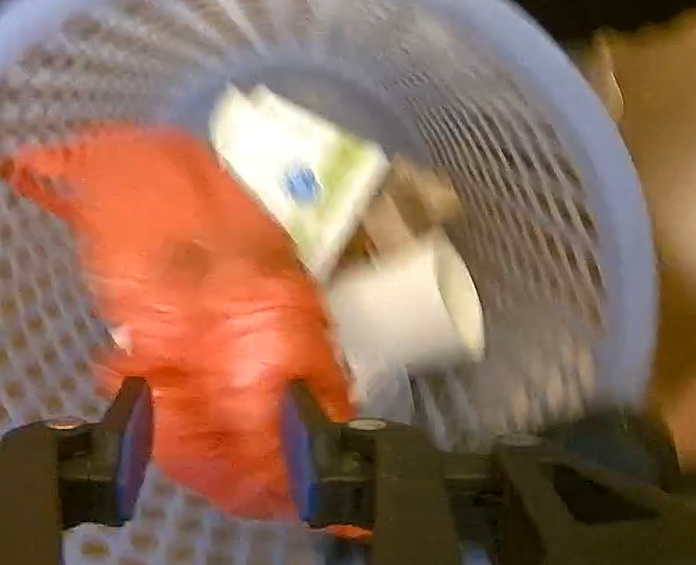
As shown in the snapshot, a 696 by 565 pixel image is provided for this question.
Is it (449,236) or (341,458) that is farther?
(449,236)

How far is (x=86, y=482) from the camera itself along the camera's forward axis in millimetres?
97

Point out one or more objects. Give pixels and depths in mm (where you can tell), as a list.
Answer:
- paper cup [416,302]: 287 mm
- white box [292,172]: 309 mm
- orange plastic bag [209,302]

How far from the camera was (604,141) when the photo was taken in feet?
0.57

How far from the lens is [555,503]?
8.1cm

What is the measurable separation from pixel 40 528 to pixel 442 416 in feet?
0.79

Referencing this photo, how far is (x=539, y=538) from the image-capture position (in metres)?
0.07

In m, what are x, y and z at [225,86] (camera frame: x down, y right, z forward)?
(-0.096, -0.059, 0.325)

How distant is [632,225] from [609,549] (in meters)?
0.13

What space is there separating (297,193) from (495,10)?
159 millimetres

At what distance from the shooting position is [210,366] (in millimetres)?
145

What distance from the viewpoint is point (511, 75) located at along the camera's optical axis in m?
0.18

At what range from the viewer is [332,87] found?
0.33 m

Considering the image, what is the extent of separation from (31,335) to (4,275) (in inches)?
1.10

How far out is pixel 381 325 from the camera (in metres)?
0.29

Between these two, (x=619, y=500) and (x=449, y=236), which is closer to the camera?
(x=619, y=500)

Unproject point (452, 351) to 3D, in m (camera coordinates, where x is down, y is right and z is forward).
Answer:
(0.029, 0.044, 0.286)

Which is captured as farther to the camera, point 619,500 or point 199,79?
point 199,79
